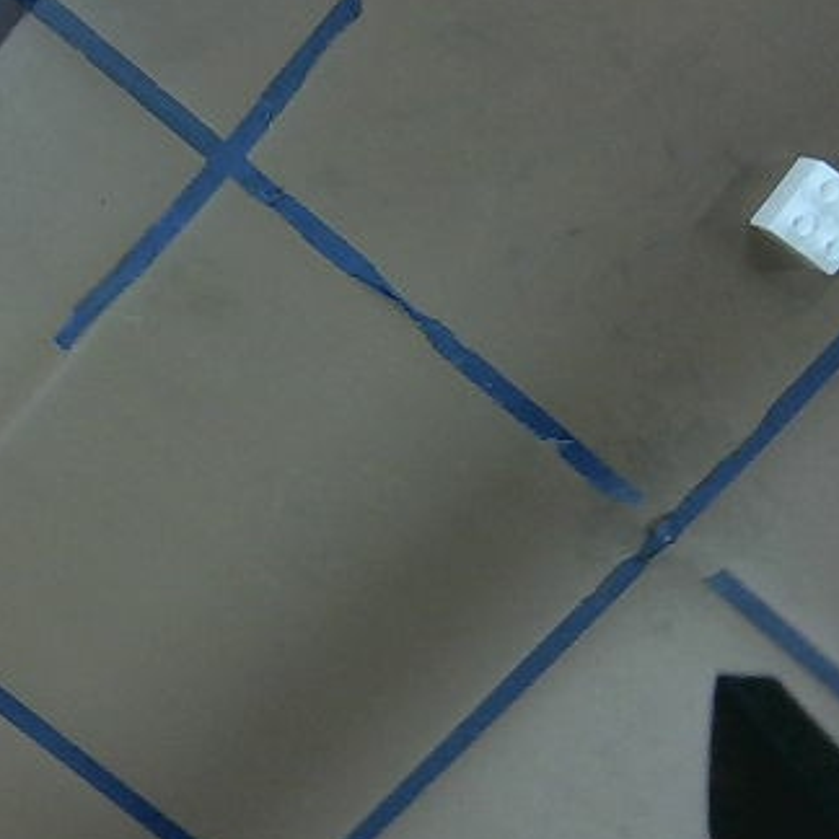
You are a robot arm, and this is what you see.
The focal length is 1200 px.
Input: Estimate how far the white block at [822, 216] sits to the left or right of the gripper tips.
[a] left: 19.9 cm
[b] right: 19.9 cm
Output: b
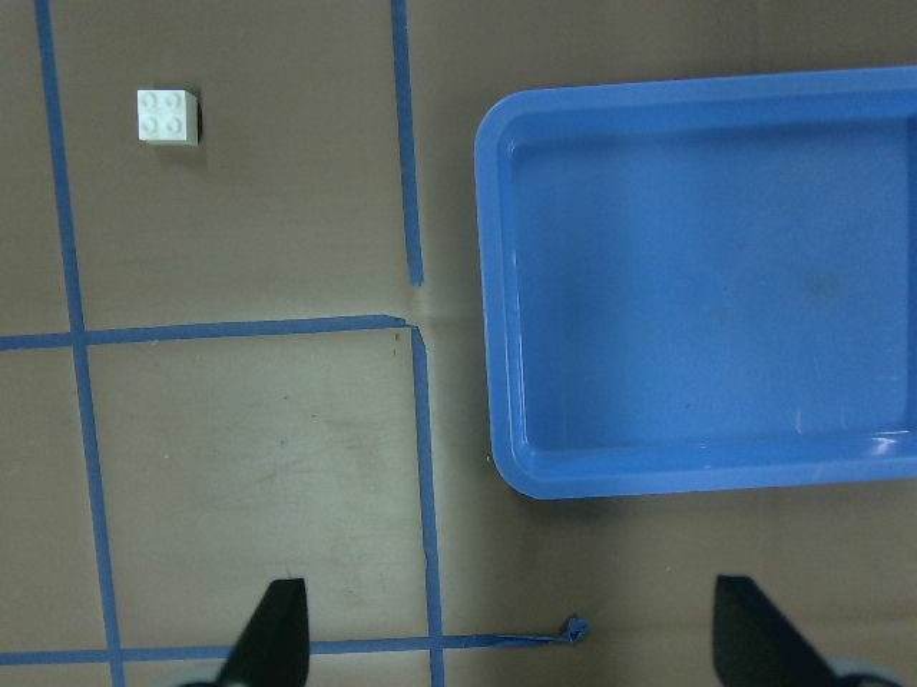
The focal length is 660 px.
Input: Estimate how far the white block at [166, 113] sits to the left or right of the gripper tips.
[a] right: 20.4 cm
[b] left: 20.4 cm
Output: b
